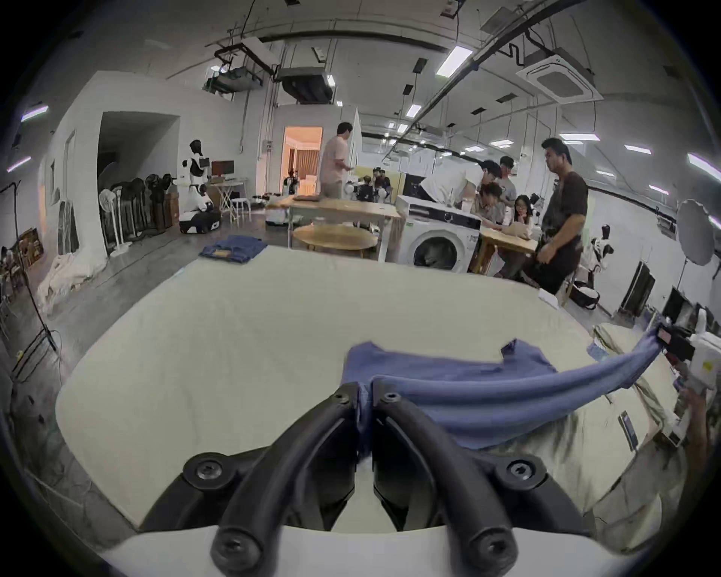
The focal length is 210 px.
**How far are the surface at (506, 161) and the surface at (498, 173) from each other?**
About 2.6 feet.

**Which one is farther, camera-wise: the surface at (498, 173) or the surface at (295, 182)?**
The surface at (295, 182) is deeper.

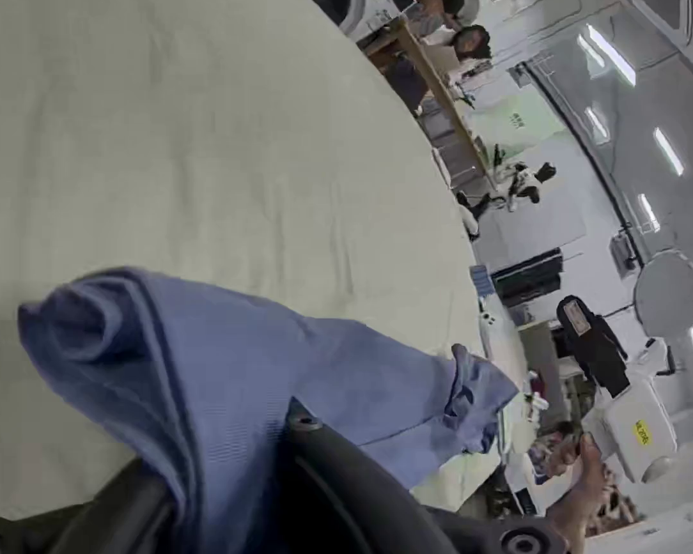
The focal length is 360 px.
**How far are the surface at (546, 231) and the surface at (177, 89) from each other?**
About 17.4 feet.

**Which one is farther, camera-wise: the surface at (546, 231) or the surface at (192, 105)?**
The surface at (546, 231) is deeper.

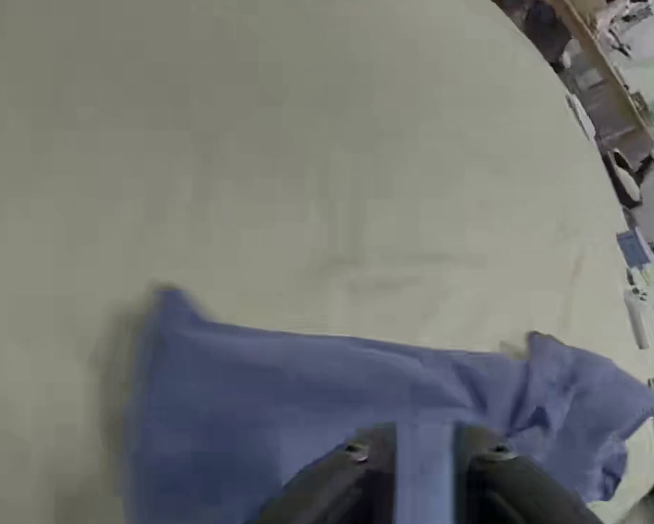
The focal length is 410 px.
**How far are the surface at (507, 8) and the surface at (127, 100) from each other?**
About 8.2 feet.

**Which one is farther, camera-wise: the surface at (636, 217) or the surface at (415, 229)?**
The surface at (636, 217) is deeper.

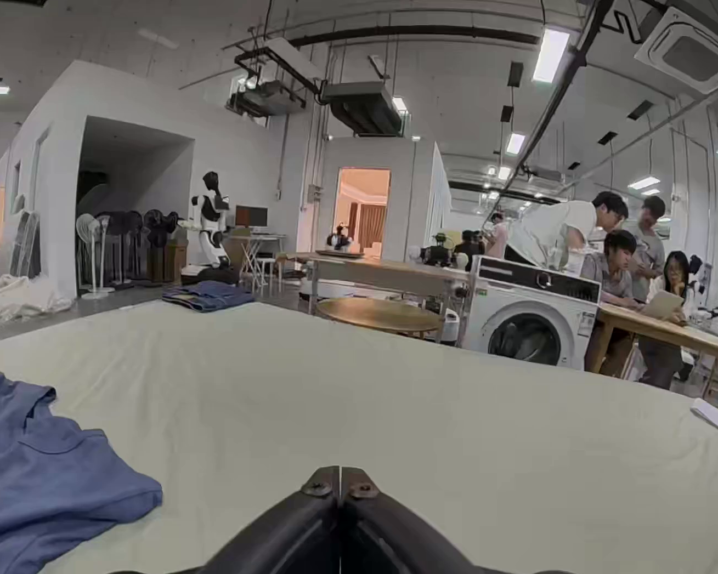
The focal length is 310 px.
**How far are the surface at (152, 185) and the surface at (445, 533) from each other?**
About 20.0 feet.

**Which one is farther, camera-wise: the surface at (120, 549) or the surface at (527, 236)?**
The surface at (527, 236) is deeper.

